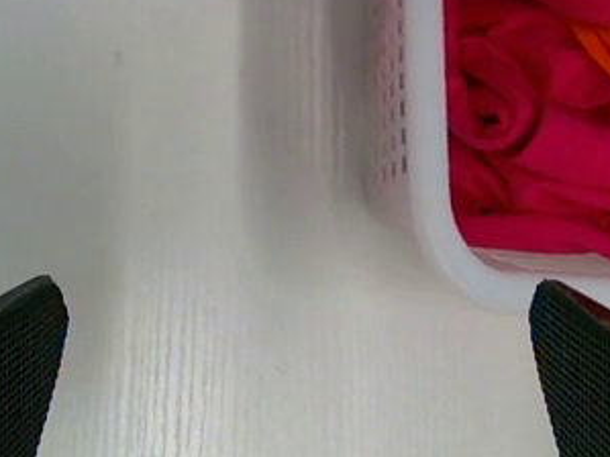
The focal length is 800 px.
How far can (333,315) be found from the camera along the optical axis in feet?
1.14

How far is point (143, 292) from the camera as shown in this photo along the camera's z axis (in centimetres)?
31.5

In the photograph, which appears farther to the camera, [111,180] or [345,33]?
[345,33]

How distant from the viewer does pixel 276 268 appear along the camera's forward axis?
0.34m

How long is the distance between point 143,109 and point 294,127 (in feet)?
0.21

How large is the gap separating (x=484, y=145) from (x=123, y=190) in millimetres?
140

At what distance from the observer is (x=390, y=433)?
0.35 m

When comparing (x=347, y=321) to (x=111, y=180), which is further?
(x=347, y=321)

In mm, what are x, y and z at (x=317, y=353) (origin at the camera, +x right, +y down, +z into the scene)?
(5, 53, 342)

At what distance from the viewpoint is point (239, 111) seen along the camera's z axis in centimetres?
33.5

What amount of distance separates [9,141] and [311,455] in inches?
6.91

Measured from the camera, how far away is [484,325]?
0.38 meters

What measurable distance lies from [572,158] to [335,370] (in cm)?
13.3

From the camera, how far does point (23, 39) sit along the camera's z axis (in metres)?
0.30

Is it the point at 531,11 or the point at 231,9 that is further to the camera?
the point at 231,9

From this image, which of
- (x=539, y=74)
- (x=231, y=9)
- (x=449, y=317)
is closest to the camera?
(x=539, y=74)

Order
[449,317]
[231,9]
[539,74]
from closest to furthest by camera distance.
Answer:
[539,74]
[231,9]
[449,317]

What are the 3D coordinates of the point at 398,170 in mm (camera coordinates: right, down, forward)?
(35, -22, 298)

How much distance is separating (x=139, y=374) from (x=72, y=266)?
1.94 inches

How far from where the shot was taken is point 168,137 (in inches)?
12.70

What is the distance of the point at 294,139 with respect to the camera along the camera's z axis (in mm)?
344

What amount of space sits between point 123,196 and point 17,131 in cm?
4.7

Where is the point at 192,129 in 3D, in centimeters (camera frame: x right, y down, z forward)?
(-4.6, -4.1, 32.7)
